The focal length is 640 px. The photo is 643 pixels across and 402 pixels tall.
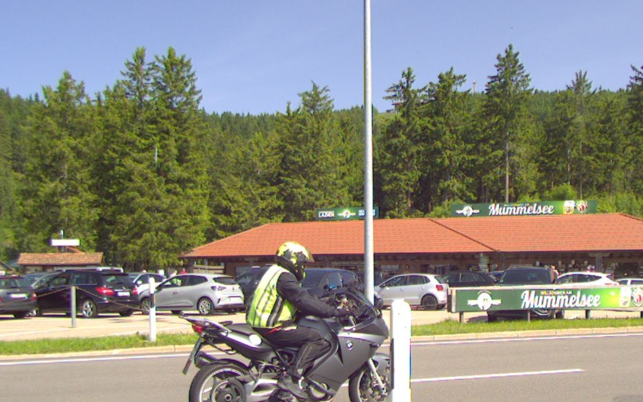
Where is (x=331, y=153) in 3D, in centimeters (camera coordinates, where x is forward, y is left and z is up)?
(7288, -113, 508)

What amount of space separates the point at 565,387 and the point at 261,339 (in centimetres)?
385

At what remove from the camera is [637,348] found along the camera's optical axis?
10607 millimetres

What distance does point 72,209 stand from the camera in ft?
185

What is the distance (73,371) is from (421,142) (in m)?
70.4

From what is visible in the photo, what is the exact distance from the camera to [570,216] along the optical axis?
4793cm

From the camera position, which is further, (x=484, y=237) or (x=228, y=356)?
(x=484, y=237)

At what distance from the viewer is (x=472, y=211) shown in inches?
2175

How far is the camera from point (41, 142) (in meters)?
57.6

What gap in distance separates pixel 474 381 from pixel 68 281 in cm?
1221

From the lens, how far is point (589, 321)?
1396 centimetres

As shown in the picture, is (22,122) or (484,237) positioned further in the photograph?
(22,122)

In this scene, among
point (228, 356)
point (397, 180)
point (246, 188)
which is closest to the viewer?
point (228, 356)

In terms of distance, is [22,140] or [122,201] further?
[22,140]

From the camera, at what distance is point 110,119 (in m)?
55.6

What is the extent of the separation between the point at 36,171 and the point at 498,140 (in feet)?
166

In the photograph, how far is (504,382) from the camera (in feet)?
24.5

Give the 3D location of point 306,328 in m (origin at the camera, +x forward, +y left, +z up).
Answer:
(5.56, 0.13, -1.08)

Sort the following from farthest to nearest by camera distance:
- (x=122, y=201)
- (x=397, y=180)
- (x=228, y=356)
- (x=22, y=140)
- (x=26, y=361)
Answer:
(x=397, y=180)
(x=22, y=140)
(x=122, y=201)
(x=26, y=361)
(x=228, y=356)

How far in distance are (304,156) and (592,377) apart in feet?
216

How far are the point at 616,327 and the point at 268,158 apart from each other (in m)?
64.1

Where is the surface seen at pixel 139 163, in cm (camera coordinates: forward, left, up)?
(5284, 1479, 283)

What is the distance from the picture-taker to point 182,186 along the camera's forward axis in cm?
5747
